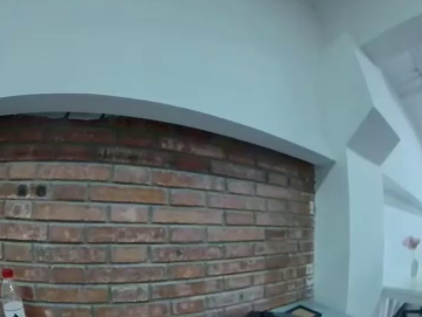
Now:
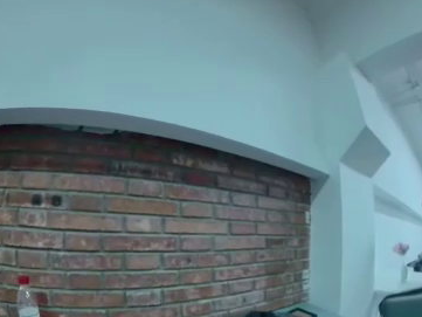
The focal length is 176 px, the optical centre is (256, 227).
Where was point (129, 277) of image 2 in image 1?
[114, 271]
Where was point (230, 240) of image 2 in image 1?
[225, 231]
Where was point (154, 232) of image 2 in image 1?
[141, 222]
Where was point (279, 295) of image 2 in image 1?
[281, 291]
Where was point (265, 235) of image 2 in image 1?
[265, 226]
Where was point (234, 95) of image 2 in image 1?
[227, 73]
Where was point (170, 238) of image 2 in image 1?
[158, 228]
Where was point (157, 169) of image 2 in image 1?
[144, 154]
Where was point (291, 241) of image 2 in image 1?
[294, 233]
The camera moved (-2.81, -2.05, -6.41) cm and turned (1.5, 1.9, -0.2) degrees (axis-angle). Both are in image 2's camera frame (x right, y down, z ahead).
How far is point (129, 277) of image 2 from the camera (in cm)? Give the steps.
Match in image 1: (114, 271)
Lens distortion: too large to triangulate
Depth ≈ 47.2 cm
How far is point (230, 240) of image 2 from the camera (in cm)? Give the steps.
Match in image 1: (225, 231)
Lens distortion: small
Without the rotation = (225, 231) rotated by (-1.5, -1.9, 0.2) degrees = (219, 236)
Shift in x = 219 − 230 = -11 px
Pixels from centre = 219 − 256 = -37 px
Depth = (focal length × move right − pixels from centre × move ahead) ÷ shift = (176 × (-2.81) − (-37) × (-6.41)) ÷ (-11) = (-494.56 − 237.17) ÷ (-11) = -731.73 ÷ (-11) = 66.5 cm
